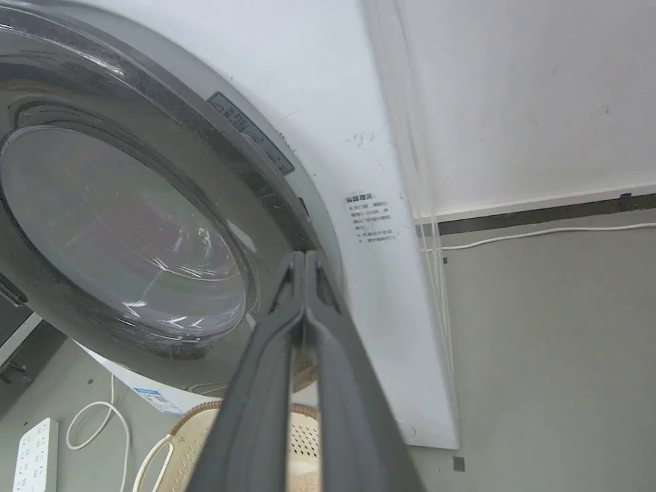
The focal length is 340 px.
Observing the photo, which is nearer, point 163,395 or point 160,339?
point 160,339

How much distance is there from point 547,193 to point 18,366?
1577 millimetres

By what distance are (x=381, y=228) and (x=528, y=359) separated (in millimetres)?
518

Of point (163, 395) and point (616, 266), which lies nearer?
point (163, 395)

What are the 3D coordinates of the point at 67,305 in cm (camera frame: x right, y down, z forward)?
(-36.2, 8.4, 43.2)

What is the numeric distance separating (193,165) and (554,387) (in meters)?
0.647

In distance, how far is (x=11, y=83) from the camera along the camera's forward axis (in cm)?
19.8

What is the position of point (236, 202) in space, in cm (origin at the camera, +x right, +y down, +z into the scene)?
(-6.0, -2.9, 21.4)

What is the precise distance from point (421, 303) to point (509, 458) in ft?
1.254

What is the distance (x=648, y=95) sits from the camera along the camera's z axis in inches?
24.81

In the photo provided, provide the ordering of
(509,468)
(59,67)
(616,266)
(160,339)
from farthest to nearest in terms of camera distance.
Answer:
(616,266) > (509,468) > (160,339) > (59,67)

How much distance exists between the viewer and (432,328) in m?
0.332

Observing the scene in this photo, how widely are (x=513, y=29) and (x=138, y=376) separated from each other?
3.028 feet

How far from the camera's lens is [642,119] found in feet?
2.159

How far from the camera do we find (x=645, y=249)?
70.7 centimetres

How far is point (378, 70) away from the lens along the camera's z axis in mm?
194

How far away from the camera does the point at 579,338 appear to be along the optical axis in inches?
24.29

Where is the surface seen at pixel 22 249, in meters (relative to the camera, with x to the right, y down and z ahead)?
(-0.388, 0.004, 0.386)

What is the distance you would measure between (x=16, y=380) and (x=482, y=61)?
1.524 metres

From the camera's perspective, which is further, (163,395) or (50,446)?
(50,446)

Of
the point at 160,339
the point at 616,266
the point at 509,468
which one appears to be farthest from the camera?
the point at 616,266

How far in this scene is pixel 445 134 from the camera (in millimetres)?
746

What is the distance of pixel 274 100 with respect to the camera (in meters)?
0.214
